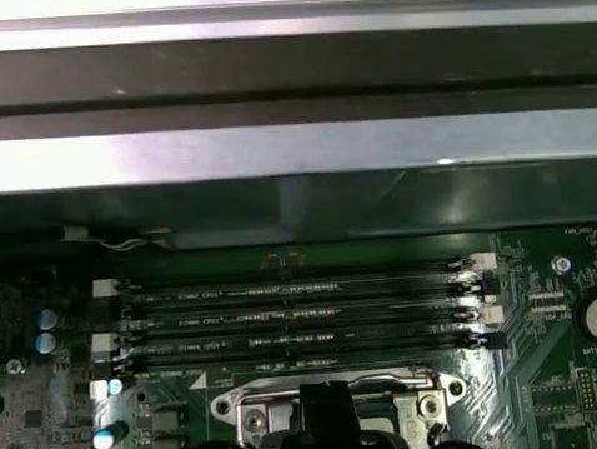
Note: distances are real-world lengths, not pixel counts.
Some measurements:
Going straight from point (476, 414) to point (312, 49) covers 18.4 centimetres.
In this image, the depth of point (476, 414) is roughly 20.1 centimetres.
The distance between the lens and point (505, 415) is 20.2 centimetres.
From the viewpoint of this photo, point (311, 317) is 20.4 centimetres away.
When point (312, 49) and point (295, 362) are compared by distance to the camera, the closer is point (312, 49).
In this image, the depth of point (74, 144) is roughly 6.1 centimetres.
In this image, the depth of point (189, 400) is roughly 19.9 centimetres.
The distance of point (311, 317) from point (295, 362) is about 1.9 centimetres.
